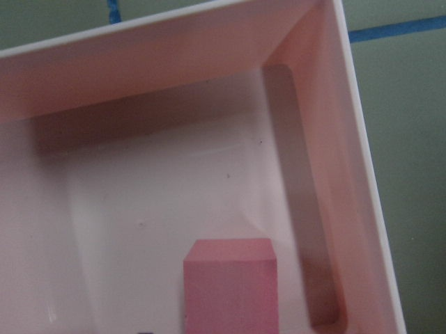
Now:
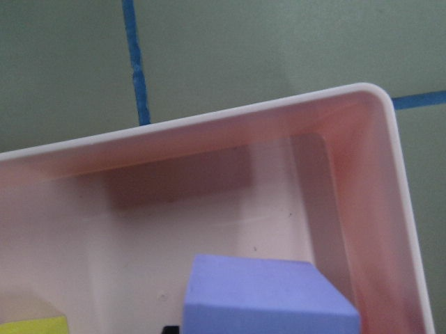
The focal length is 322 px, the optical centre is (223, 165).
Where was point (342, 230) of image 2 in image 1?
[309, 155]
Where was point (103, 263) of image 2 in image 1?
[83, 195]
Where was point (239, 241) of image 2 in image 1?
[213, 169]
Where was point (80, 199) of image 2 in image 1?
[59, 134]
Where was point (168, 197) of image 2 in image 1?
[145, 129]
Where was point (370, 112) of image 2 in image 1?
[322, 14]
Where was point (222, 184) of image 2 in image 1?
[196, 116]
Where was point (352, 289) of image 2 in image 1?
[319, 209]
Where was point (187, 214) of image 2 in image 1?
[163, 145]
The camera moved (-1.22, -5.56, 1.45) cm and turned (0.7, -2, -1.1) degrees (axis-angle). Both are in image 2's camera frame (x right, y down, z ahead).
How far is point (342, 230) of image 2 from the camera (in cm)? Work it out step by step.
In image 1: (309, 155)
Lens distortion: small
Without the rotation = (309, 155) rotated by (-0.7, 2, 1.1) degrees = (321, 161)
Shift in y = 161 - 230 = -69 px
Pixels from centre = 161 - 165 = -4 px
Depth = (focal length * move down - pixels from centre * move ahead) / shift = (322 * (-5.56) - (-4) * 1.45) / (-69) = (-1790.32 - (-5.8)) / (-69) = -1784.52 / (-69) = 25.9 cm
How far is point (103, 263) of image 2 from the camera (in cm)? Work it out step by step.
In image 1: (83, 195)
Lens distortion: small
Without the rotation = (83, 195) rotated by (-0.7, 2, 1.1) degrees = (95, 196)
Shift in y = 196 - 263 = -67 px
Pixels from centre = 196 - 165 = 31 px
Depth = (focal length * move down - pixels from centre * move ahead) / shift = (322 * (-5.56) - 31 * 1.45) / (-67) = (-1790.32 - 44.95) / (-67) = -1835.27 / (-67) = 27.4 cm
